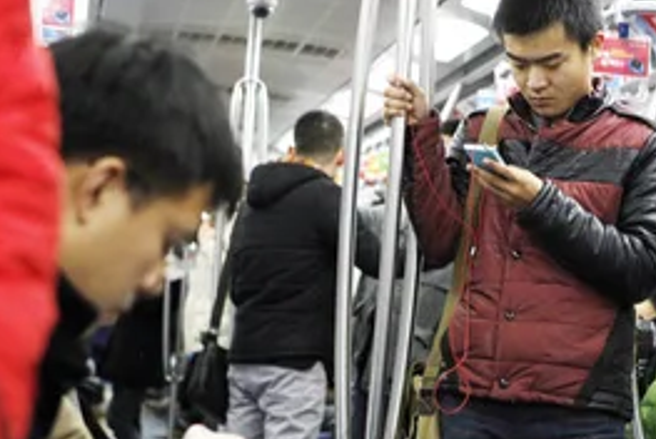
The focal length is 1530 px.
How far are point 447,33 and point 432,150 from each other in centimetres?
601

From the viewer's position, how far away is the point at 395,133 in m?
2.92

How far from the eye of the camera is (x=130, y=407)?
22.9 ft

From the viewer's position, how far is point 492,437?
2817mm

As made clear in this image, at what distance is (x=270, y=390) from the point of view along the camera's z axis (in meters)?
4.89

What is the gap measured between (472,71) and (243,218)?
177 inches

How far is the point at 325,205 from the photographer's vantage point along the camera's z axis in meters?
4.97

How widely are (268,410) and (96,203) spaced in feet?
11.4

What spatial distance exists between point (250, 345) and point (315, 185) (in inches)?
22.1

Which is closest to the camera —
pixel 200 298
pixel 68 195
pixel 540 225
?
pixel 68 195

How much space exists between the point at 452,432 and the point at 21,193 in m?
1.83

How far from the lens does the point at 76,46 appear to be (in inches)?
61.6

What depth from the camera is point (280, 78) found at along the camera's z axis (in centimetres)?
1102

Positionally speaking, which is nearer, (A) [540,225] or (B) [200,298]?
(A) [540,225]

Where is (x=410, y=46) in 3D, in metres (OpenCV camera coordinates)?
(0.17, -0.35, 3.13)

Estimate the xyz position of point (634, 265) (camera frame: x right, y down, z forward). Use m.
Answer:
(0.56, 0.08, 2.76)

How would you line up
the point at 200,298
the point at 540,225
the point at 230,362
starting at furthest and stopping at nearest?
the point at 200,298 > the point at 230,362 > the point at 540,225

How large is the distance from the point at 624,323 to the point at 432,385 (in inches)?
15.3

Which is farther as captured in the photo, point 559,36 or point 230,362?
point 230,362

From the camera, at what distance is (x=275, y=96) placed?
11.7 m

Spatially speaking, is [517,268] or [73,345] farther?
[517,268]

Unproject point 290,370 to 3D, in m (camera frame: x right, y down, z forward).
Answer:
(-0.12, 0.48, 4.87)

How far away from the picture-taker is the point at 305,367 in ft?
16.0
